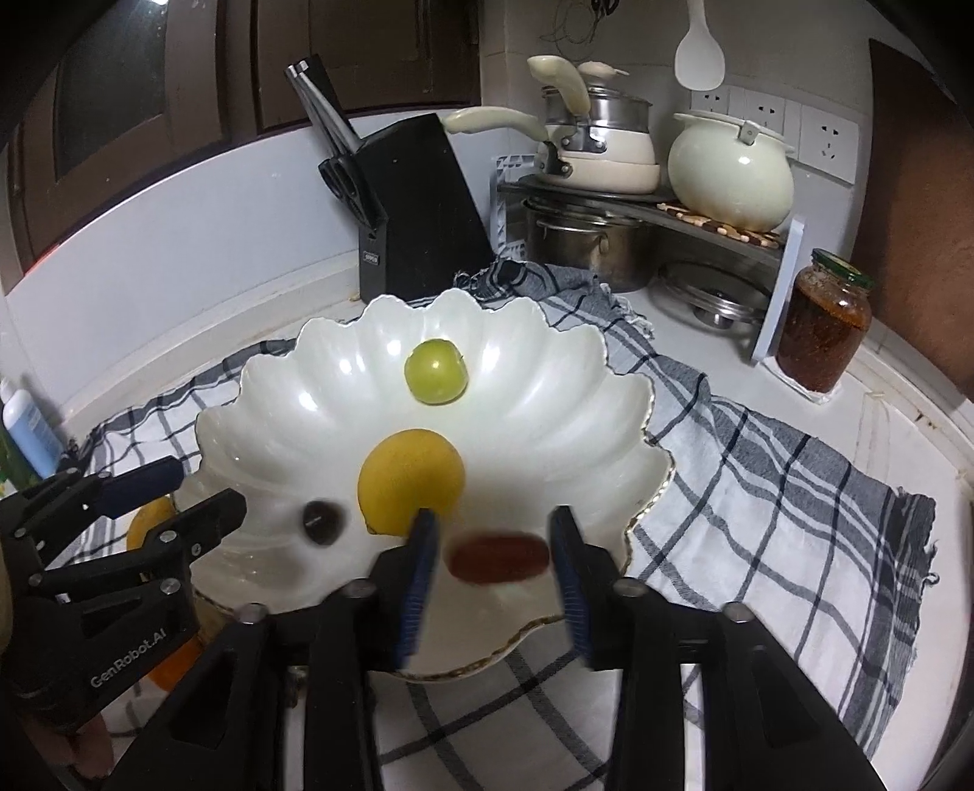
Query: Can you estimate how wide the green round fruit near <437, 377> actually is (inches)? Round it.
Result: roughly 2 inches
